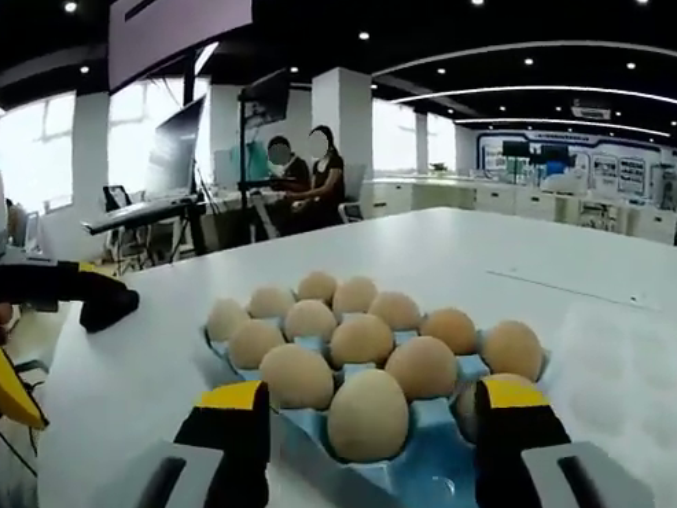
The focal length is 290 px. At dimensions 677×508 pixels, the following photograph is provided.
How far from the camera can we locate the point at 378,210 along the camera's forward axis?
12.350 feet

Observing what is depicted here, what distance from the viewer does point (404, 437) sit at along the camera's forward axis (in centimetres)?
11.4

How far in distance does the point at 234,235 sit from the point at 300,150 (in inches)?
136.70

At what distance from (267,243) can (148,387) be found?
1.544 feet

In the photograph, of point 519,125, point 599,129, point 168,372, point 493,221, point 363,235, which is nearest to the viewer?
point 168,372

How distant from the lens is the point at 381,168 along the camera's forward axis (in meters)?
5.650

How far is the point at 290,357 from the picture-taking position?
0.489 feet

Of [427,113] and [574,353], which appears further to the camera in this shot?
[427,113]

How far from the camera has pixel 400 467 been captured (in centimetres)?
10.2

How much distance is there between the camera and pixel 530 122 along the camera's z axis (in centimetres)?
513.0

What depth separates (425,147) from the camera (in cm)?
572.4

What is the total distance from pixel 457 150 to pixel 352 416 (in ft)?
21.861

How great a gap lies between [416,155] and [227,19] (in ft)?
19.401

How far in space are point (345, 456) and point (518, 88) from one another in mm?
5853

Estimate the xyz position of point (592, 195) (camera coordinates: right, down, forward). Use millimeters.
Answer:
(2414, -561, 1941)

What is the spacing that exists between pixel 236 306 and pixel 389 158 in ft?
19.386

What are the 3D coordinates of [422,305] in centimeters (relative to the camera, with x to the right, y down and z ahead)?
(9.5, 6.0, 31.8)

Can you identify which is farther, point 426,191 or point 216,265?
point 426,191

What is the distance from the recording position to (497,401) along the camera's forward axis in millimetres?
71

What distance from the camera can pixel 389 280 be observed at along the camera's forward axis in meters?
0.398

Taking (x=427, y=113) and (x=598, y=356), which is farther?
(x=427, y=113)

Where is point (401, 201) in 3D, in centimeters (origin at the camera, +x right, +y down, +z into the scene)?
(74.9, -63.3, 336.5)

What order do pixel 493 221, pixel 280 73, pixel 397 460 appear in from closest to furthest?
pixel 397 460, pixel 493 221, pixel 280 73
